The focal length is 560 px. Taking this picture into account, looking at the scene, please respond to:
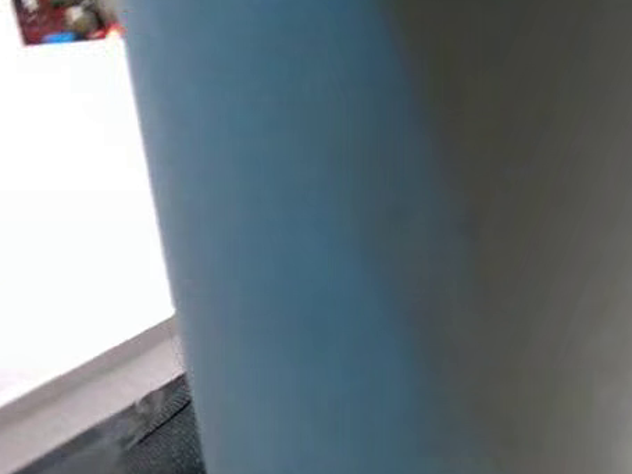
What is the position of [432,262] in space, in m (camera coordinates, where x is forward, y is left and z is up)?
(0.045, -0.009, -0.002)

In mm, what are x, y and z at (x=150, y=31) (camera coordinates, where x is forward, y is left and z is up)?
(49, 14, 17)

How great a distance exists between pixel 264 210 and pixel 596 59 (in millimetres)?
28

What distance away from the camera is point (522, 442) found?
51 mm

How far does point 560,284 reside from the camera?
0.045 m

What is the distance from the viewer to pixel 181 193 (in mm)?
53

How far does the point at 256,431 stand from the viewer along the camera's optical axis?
0.190 feet

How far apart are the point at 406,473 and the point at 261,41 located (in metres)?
0.041

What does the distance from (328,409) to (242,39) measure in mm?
33

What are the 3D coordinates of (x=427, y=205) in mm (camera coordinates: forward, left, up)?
(44, -9, 2)

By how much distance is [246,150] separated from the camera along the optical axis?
0.046 metres

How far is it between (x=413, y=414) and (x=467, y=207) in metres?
0.020

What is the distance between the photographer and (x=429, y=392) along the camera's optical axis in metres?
0.050

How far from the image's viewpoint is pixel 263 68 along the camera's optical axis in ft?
0.145

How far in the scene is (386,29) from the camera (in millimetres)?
41

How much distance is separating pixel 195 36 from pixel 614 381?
0.153ft

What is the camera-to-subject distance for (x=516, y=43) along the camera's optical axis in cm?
4.1

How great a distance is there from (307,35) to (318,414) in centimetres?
3.4
